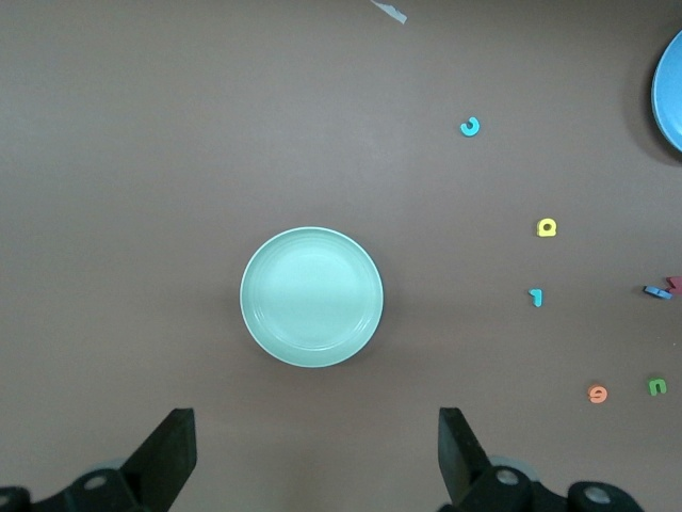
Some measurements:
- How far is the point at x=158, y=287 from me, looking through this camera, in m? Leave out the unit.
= 0.594
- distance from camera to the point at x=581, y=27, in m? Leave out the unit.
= 0.545
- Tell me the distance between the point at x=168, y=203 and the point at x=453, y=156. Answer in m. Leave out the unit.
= 0.402
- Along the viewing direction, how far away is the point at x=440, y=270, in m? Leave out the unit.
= 0.590
